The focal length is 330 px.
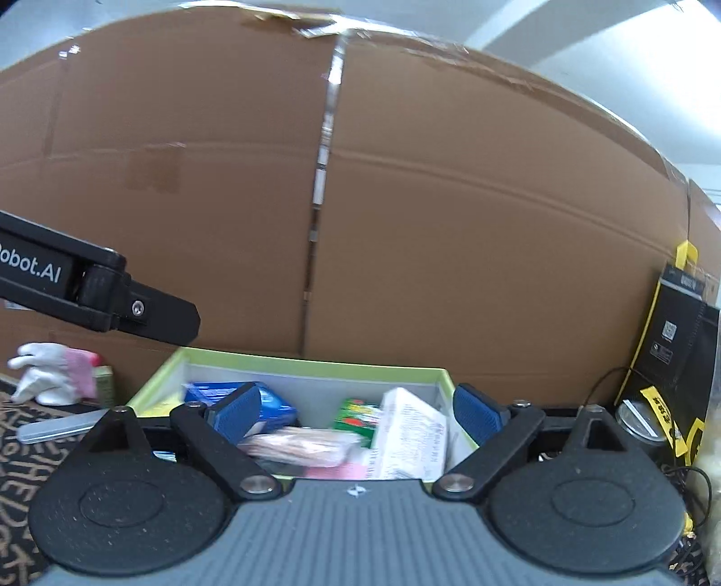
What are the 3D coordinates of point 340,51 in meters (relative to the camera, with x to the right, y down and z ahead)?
(-0.016, -0.263, 0.275)

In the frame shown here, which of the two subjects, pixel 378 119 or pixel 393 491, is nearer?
pixel 393 491

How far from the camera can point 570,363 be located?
40.8cm

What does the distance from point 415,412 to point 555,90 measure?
0.423 m

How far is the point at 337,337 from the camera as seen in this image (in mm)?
356

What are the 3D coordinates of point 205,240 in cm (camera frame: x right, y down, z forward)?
(-15.3, -6.6, 31.2)

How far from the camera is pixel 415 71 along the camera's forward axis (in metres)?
0.291

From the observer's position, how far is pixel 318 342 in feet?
1.166

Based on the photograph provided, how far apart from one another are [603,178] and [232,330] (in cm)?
51.0

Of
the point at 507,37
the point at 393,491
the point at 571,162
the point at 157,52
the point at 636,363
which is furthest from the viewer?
the point at 507,37

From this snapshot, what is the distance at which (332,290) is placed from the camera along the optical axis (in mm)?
343

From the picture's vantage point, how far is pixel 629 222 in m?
0.361

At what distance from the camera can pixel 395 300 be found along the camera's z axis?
35.3 cm

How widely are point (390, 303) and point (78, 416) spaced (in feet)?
1.280

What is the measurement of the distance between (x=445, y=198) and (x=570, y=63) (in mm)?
1740

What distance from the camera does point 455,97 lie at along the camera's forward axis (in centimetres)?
30.2

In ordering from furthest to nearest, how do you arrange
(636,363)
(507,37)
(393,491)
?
(507,37) → (636,363) → (393,491)

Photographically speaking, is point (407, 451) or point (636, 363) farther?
point (636, 363)

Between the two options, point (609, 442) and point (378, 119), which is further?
point (378, 119)

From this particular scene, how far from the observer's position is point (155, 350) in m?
0.333

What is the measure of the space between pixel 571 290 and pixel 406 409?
28.0 cm

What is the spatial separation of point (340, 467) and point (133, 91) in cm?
42.8

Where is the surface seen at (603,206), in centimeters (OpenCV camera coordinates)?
(33.6, -13.4, 35.1)
